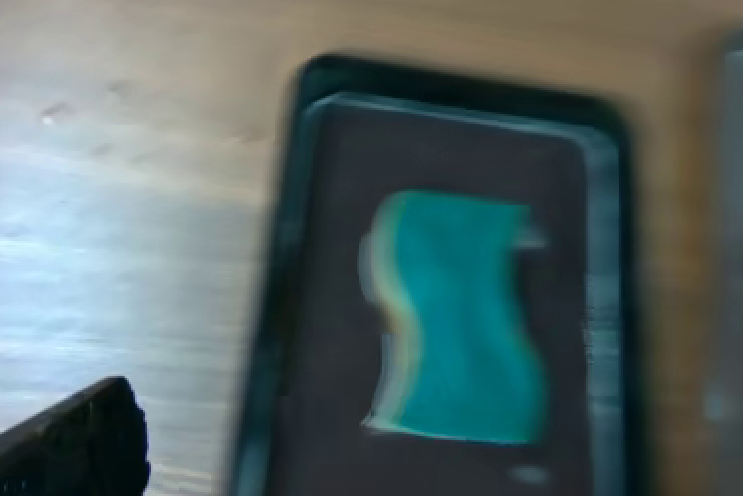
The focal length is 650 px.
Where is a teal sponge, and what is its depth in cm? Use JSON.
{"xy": [457, 323], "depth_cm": 30.3}
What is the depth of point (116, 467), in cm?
8.8
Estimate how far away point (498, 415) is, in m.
0.292
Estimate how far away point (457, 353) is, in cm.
29.8
